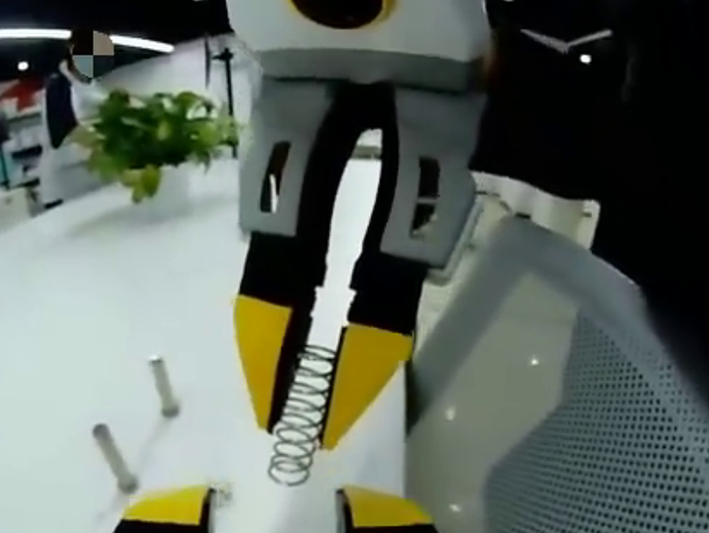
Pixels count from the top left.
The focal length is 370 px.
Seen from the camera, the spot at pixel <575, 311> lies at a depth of 20 cm.
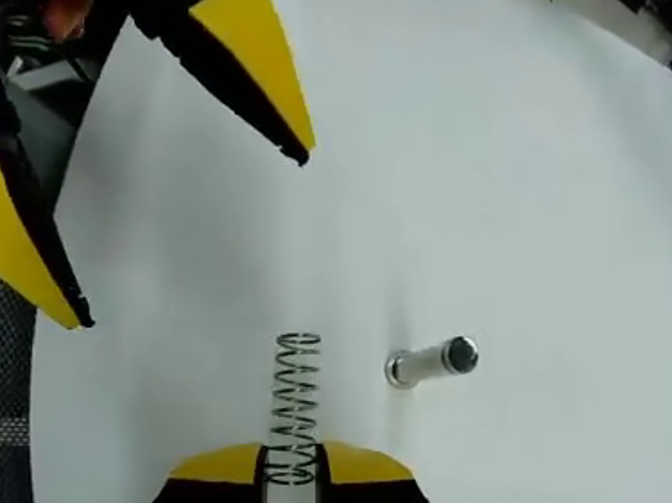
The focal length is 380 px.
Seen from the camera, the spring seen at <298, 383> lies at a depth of 15 cm.
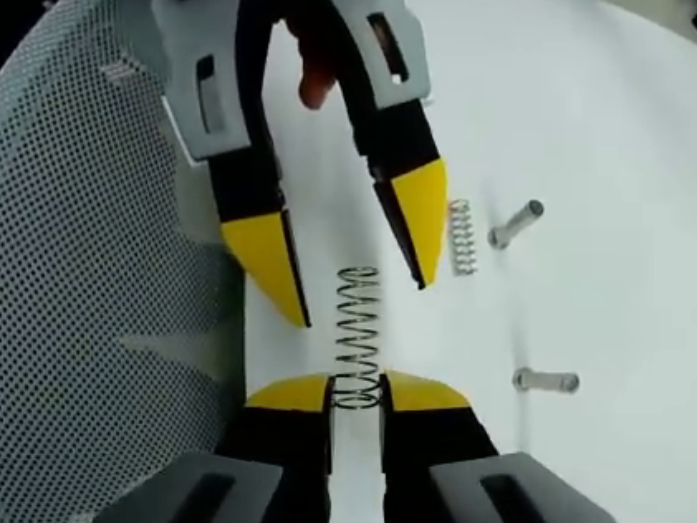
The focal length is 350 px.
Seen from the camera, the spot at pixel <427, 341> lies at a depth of 22 cm.
